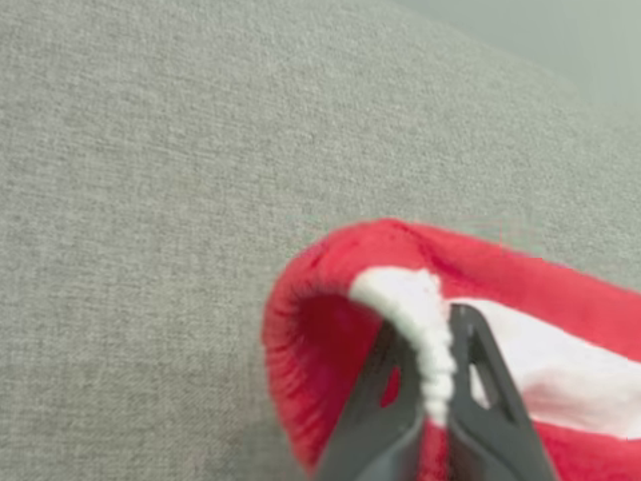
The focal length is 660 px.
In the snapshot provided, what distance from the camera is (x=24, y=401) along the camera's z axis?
0.477 ft

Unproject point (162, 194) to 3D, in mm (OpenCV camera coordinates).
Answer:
(-44, -13, 193)

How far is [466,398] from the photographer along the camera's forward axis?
0.078m

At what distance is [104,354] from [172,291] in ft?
0.082

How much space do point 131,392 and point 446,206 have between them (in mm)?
136

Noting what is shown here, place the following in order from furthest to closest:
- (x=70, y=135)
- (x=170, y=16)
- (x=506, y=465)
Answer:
(x=170, y=16), (x=70, y=135), (x=506, y=465)

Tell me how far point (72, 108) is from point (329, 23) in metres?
0.135

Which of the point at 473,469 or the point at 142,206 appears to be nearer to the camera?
the point at 473,469

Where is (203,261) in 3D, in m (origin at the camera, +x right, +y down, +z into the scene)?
(-0.031, 0.006, 0.185)

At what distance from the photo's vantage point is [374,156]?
0.243 m

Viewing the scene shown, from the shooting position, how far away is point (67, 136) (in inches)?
7.57

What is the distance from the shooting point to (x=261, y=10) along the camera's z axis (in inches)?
10.89

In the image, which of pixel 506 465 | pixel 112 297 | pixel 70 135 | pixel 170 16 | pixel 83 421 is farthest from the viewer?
pixel 170 16

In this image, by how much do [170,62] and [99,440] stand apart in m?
0.133

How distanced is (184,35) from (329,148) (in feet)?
0.211

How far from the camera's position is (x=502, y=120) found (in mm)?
307

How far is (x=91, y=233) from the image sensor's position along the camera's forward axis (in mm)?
177

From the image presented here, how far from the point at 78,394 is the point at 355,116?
14.9 cm

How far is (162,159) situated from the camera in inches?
7.92

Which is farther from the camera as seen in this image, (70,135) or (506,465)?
(70,135)

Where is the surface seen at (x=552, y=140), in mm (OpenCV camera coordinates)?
(117, -50, 316)

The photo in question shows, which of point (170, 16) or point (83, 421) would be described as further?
point (170, 16)

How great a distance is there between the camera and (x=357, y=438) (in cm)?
7.4
